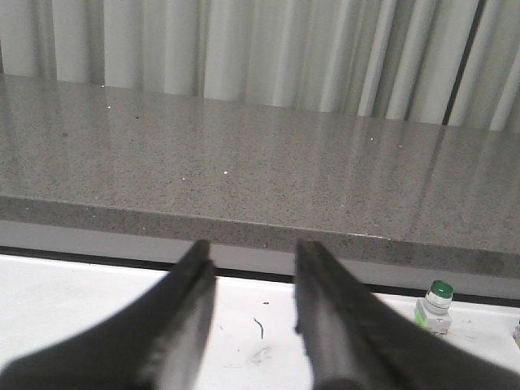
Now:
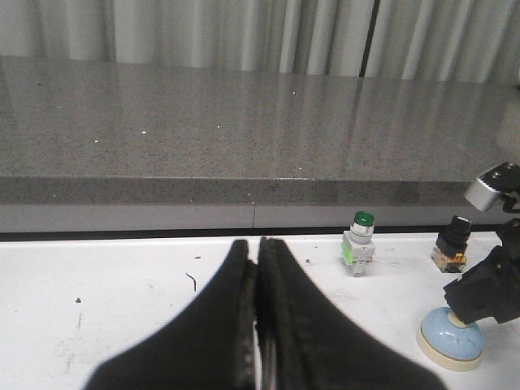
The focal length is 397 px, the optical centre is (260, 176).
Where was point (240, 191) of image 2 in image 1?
hidden
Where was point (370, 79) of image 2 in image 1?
[454, 128]
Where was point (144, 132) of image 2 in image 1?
[225, 173]
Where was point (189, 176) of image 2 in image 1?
[265, 223]
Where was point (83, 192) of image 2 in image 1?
[168, 228]
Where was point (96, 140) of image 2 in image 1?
[183, 178]
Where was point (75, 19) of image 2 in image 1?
[173, 57]
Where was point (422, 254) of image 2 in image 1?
[503, 331]
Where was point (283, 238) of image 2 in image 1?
hidden
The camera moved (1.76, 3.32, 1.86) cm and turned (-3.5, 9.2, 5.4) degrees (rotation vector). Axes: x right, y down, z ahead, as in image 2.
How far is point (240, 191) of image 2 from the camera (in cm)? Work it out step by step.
In image 1: hidden, so can't triangulate
Estimated depth ≈ 53.4 cm
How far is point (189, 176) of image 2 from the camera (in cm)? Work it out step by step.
In image 1: (265, 223)
Lens distortion: small
Corrected for the turn = (265, 223) rotated by (3.5, -9.2, -5.4) degrees = (204, 201)
Disparity in y = 201 - 176 = 25 px
Pixels from centre = 201 - 176 = 25 px
Depth = (focal length * move down - pixels from centre * move ahead) / disparity = (397 * 3.32 - 25 * 1.86) / 25 = (1318.04 - 46.5) / 25 = 1271.54 / 25 = 50.9 cm
